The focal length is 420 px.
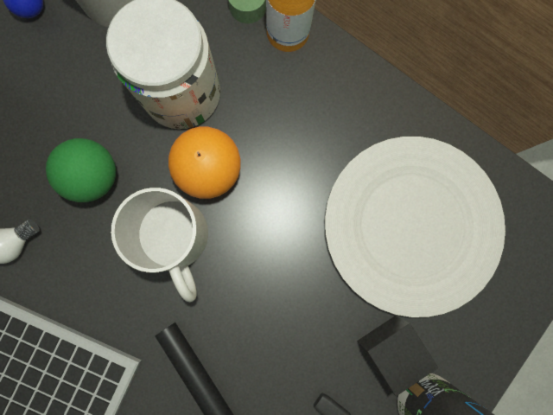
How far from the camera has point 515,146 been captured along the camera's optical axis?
0.93 metres

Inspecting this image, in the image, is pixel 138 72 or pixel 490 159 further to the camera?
pixel 490 159

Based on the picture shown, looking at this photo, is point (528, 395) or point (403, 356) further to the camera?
point (528, 395)

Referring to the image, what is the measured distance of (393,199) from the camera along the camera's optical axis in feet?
1.57

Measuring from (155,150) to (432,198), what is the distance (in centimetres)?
31.8

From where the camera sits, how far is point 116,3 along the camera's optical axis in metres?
0.45

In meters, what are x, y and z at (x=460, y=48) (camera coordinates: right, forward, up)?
(0.340, 0.781, 0.292)

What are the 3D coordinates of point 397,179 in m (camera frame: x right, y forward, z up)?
(0.137, 0.480, 0.032)

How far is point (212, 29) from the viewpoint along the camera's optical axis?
499 millimetres

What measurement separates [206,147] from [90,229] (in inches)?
6.75

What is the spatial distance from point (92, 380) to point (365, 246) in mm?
321

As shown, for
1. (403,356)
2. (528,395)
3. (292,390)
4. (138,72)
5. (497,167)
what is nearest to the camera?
(138,72)

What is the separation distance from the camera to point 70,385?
438 millimetres

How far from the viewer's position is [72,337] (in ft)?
1.46

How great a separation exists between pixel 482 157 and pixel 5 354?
56.3 cm

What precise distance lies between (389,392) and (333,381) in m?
0.06

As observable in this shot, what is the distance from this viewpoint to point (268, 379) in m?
0.46

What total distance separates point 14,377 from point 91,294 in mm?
108

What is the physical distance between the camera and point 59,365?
0.44m

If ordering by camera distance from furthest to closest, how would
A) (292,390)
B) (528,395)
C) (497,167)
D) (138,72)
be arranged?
(528,395) → (497,167) → (292,390) → (138,72)

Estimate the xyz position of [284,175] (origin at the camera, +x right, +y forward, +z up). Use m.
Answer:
(0.009, 0.482, 0.037)

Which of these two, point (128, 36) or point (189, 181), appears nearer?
point (128, 36)

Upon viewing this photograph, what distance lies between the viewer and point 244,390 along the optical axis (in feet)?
1.49
